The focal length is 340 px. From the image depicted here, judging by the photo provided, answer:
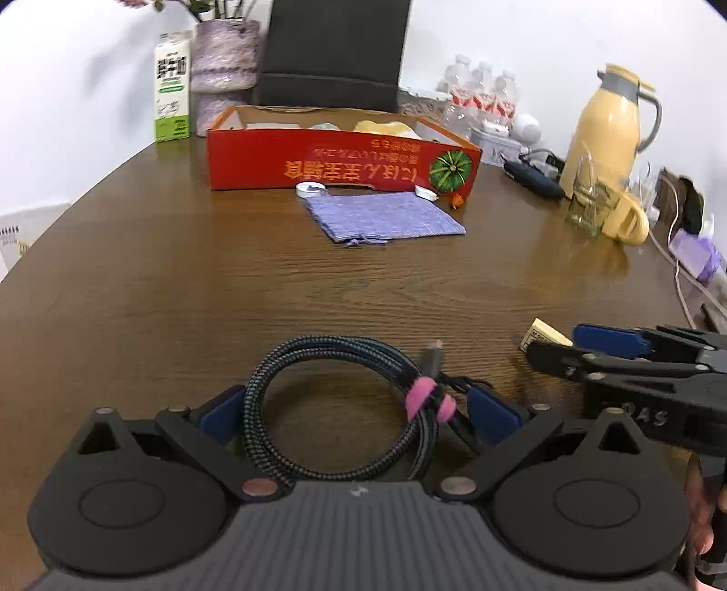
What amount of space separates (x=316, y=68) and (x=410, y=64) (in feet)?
0.758

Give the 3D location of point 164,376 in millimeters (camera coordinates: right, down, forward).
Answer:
(-105, 38, 156)

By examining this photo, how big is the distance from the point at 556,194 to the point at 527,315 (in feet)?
1.320

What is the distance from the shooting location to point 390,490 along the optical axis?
5.9 cm

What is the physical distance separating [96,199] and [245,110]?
0.916 feet

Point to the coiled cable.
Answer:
[336,410]

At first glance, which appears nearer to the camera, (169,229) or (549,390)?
(549,390)

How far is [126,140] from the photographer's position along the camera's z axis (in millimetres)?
588

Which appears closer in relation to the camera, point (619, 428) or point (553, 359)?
point (619, 428)

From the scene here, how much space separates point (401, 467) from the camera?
13.2 cm

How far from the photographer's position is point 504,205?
16.90 inches

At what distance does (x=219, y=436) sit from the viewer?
0.351 feet

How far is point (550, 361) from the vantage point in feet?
0.530

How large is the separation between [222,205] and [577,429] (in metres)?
0.340

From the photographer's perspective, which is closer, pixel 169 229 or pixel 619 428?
pixel 619 428

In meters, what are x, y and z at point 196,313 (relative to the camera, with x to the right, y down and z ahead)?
(-0.103, 0.005, 0.195)

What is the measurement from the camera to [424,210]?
348mm

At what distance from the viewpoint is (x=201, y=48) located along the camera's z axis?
1.402 ft
